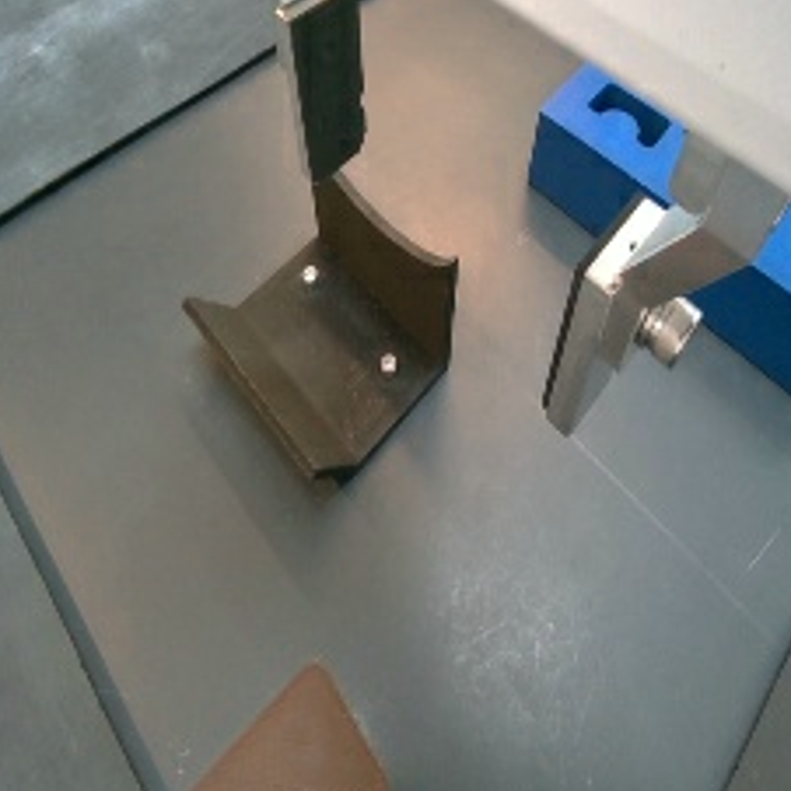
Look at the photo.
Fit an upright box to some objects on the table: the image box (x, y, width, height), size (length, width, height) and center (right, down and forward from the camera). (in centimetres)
black metal bracket: [186, 175, 272, 305]; [11.9, 10.5, 6.2]; [-4.5, -3.6, 32.0] cm

